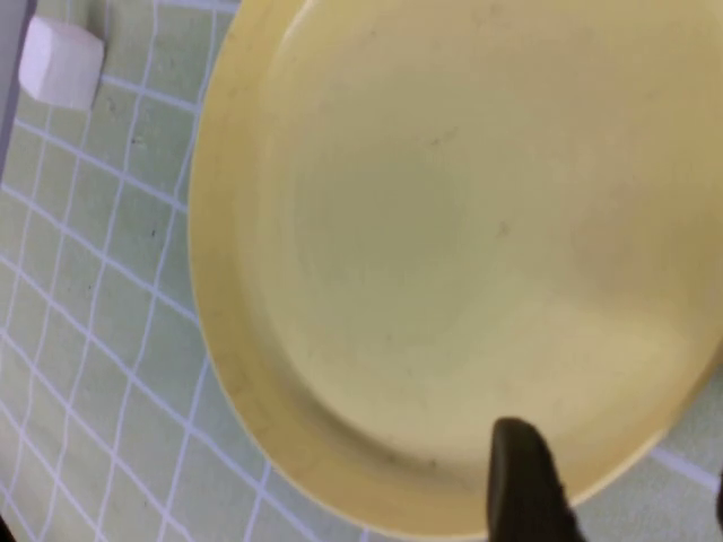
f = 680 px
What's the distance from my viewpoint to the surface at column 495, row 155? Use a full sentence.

The estimated depth of the surface at column 495, row 155 from the camera is 18.4 cm.

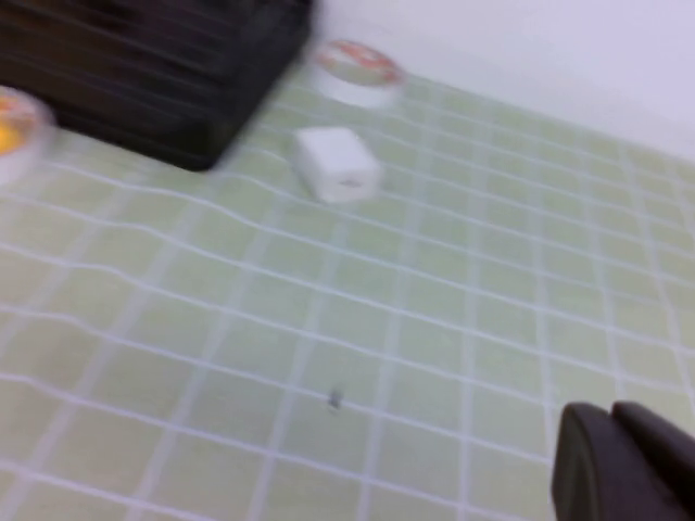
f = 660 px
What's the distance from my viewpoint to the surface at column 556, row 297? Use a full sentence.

The estimated depth of the surface at column 556, row 297 from the camera is 44.9 cm.

